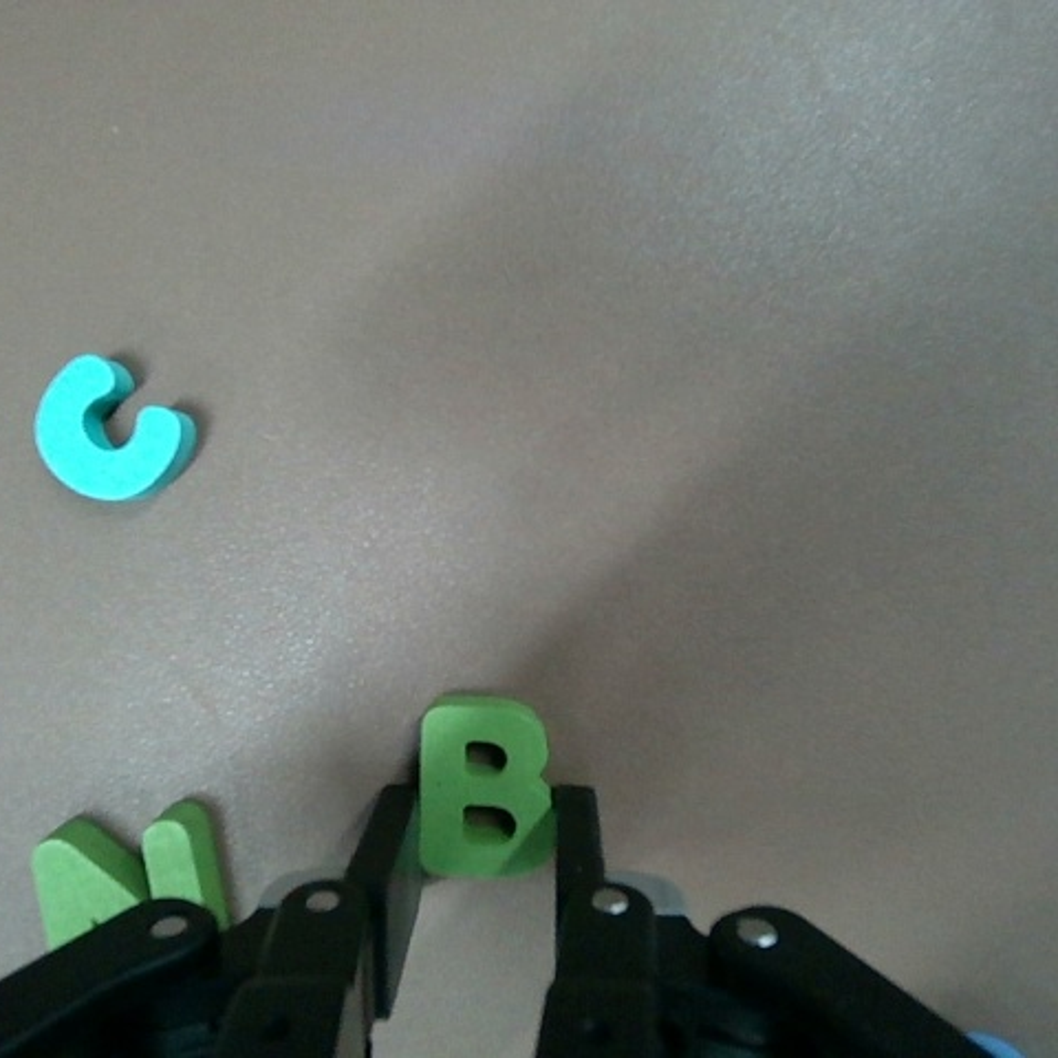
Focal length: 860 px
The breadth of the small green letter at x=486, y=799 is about 2 centimeters.
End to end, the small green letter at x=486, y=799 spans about 3 centimeters.
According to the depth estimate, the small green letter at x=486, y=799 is 15 centimeters from the camera.
